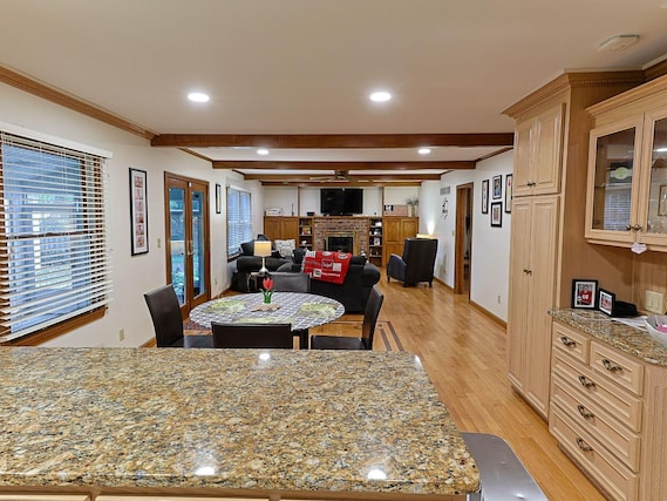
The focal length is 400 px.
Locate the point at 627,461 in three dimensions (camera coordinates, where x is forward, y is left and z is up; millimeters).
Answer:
(1934, -1396, -1002)

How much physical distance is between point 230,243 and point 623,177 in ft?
21.7

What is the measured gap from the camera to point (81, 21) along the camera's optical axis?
1844 mm

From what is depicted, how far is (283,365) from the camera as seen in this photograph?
1453 millimetres

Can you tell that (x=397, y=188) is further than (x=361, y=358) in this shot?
Yes

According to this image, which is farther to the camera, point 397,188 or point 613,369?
point 397,188

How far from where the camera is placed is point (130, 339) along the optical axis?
407cm

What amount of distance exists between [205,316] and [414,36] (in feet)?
7.03

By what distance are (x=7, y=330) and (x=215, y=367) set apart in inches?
76.7

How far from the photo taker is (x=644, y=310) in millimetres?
2530

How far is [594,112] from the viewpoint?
2.49 m

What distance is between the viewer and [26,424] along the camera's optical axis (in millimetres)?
1022

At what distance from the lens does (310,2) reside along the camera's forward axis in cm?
169

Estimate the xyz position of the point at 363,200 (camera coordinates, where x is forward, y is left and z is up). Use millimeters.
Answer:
(11089, -835, 1390)

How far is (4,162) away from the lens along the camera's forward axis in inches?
97.1

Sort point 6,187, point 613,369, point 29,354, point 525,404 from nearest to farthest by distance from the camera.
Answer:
1. point 29,354
2. point 613,369
3. point 6,187
4. point 525,404

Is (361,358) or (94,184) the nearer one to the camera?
(361,358)

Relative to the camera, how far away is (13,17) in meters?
1.81

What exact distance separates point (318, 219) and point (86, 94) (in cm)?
810

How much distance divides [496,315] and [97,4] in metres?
5.41

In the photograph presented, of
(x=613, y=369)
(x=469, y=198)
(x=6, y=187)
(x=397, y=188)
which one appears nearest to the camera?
(x=613, y=369)

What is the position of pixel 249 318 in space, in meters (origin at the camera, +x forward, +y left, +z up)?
(2.75, 0.58, -0.47)

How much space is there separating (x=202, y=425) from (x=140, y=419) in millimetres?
176
